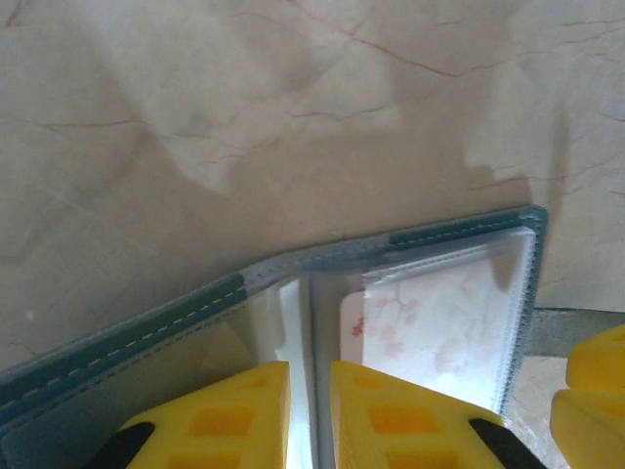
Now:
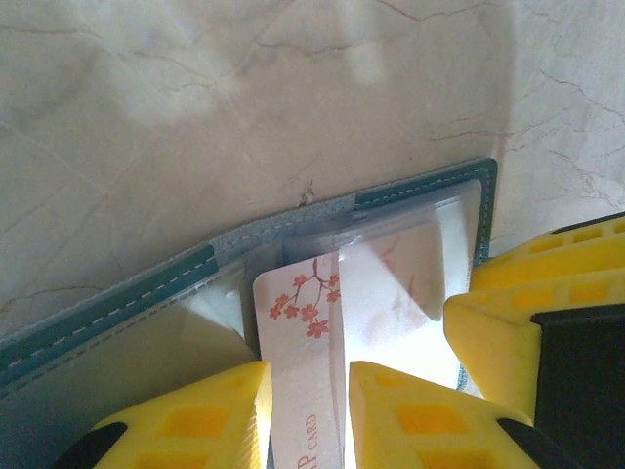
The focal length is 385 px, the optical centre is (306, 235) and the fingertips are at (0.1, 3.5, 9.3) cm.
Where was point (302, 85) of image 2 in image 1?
[333, 148]
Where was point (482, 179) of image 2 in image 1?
[530, 226]
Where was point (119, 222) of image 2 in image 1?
[163, 278]
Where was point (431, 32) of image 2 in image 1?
[468, 86]
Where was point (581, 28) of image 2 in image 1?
out of view
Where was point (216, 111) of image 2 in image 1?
[250, 178]
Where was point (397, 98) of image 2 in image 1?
[432, 152]
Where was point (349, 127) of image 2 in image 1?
[381, 182]
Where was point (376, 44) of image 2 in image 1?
[409, 103]
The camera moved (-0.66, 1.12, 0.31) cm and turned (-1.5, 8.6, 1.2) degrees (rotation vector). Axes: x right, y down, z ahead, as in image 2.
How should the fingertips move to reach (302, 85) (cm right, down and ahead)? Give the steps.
Same point in image 1: (333, 148)
Lens distortion: small
Corrected for the turn = (333, 148) rotated by (1.5, -8.6, -1.2) degrees = (273, 137)
Shift in y = 137 − 85 = 52 px
Pixels from centre = 137 − 235 = -98 px
Depth = (focal length × move down − pixels from centre × move ahead) / shift = (385 × 1.12 − (-98) × 0.31) / 52 = (431.2 − (-30.38)) / 52 = 461.58 / 52 = 8.9 cm
Right of the camera = (x − centre x) × depth / focal length = (302 − 306) × 8.9 / 385 = -0.1 cm
Down from the camera = (y − centre y) × depth / focal length = (85 − 235) × 8.9 / 385 = -3.5 cm
Offset = (right, down, depth) − fingertips = (-0.1, -3.5, 8.9) − (0.1, 3.5, 9.3) = (-0.2, -7.0, -0.4) cm
Would the fingertips close on that exact spot? no
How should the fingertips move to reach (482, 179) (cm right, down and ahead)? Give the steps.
Same point in image 1: (530, 226)
Lens distortion: small
Corrected for the turn = (530, 226) rotated by (1.5, -8.6, -1.2) degrees = (458, 213)
Shift in y = 213 − 179 = 34 px
Pixels from centre = 213 − 235 = -22 px
Depth = (focal length × move down − pixels from centre × move ahead) / shift = (385 × 1.12 − (-22) × 0.31) / 34 = (431.2 − (-6.82)) / 34 = 438.02 / 34 = 12.9 cm
Right of the camera = (x − centre x) × depth / focal length = (482 − 306) × 12.9 / 385 = 5.9 cm
Down from the camera = (y − centre y) × depth / focal length = (179 − 235) × 12.9 / 385 = -1.9 cm
Offset = (right, down, depth) − fingertips = (5.9, -1.9, 12.9) − (0.1, 3.5, 9.3) = (5.8, -5.4, 3.6) cm
Would the fingertips close on that exact spot? no
